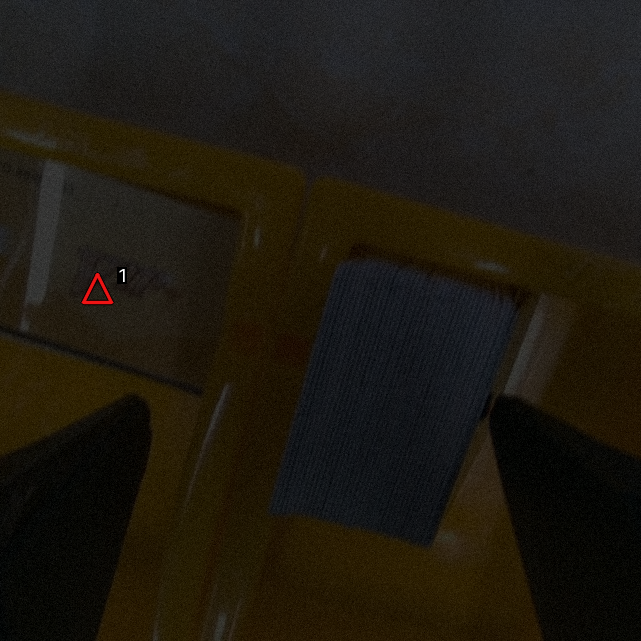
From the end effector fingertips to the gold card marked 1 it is 80mm.
